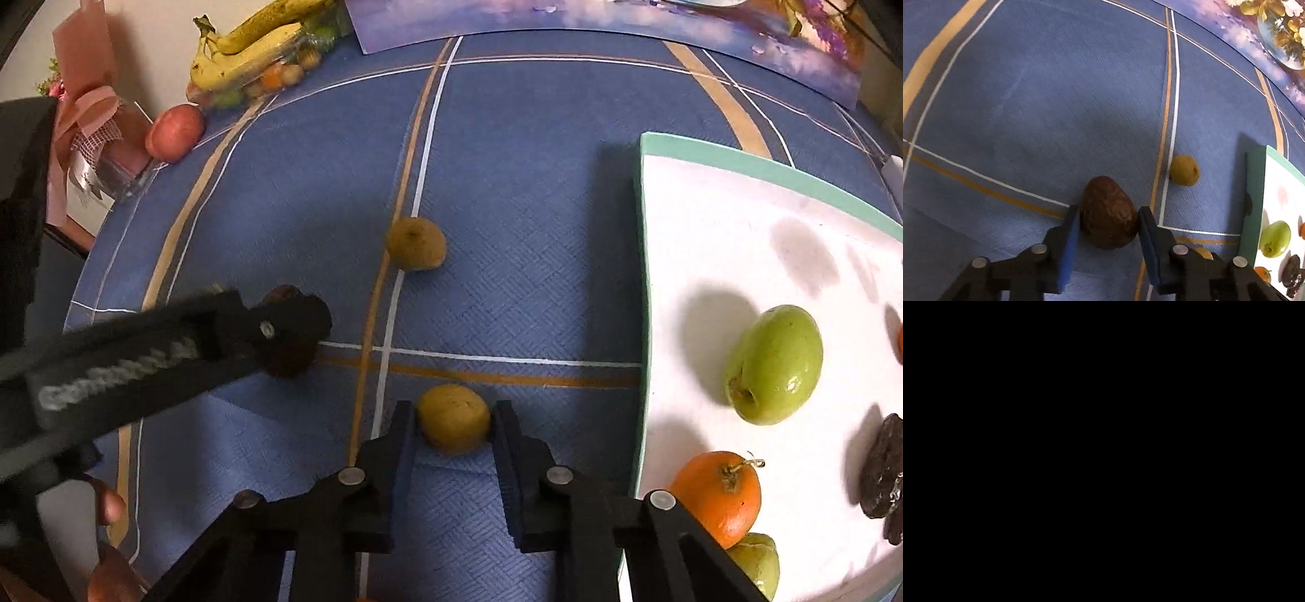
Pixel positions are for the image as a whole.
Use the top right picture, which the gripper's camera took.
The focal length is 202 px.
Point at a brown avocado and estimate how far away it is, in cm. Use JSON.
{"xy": [1108, 212], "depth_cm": 10.5}
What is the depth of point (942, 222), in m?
0.10
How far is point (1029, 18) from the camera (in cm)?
14.9
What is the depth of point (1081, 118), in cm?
14.1
